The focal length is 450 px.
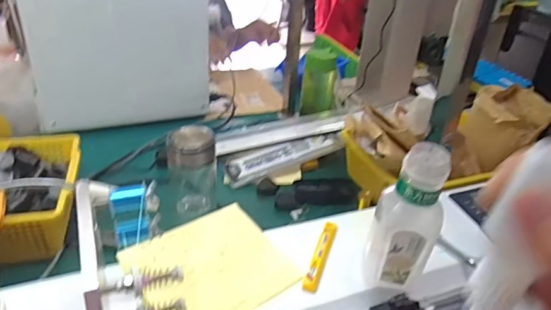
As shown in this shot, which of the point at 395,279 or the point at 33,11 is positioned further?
the point at 33,11

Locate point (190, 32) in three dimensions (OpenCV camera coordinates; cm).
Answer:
(-17.7, -25.5, 93.6)

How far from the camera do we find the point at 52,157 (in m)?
0.762

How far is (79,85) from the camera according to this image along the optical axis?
0.907 metres

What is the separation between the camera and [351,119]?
80.1 cm

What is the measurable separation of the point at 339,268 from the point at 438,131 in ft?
0.755

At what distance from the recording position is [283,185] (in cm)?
83.0

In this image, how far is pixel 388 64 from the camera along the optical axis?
97.8cm

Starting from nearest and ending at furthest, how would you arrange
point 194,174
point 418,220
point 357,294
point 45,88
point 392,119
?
point 418,220 < point 357,294 < point 194,174 < point 392,119 < point 45,88

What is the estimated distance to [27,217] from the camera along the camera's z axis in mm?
613

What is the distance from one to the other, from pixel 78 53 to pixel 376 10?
61.4 cm

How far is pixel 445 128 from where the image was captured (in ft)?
1.884

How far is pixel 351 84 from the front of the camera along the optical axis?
3.413ft

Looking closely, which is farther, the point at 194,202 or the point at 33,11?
the point at 33,11

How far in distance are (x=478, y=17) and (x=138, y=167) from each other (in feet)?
2.066

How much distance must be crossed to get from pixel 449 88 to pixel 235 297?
1.179 ft

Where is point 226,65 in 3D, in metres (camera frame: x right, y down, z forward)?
(-0.141, -0.258, 1.295)

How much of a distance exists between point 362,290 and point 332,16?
2.365 meters

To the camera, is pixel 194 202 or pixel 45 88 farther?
pixel 45 88

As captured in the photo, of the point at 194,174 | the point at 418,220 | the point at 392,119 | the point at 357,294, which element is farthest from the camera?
the point at 392,119

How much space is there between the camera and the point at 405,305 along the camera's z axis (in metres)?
0.442

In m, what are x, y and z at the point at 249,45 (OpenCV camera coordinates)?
(-0.079, -0.329, 1.346)

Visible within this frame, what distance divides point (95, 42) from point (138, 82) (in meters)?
0.116
